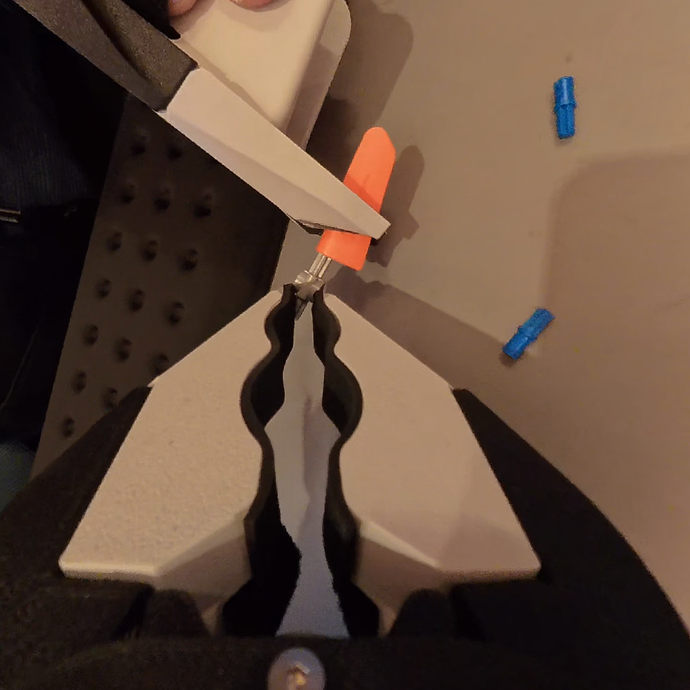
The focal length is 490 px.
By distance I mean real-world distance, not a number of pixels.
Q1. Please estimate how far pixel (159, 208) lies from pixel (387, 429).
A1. About 154 mm, straight-line.

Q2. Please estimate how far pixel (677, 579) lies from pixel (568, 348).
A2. About 59 mm, straight-line.

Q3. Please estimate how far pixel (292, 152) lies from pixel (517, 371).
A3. About 87 mm, straight-line.

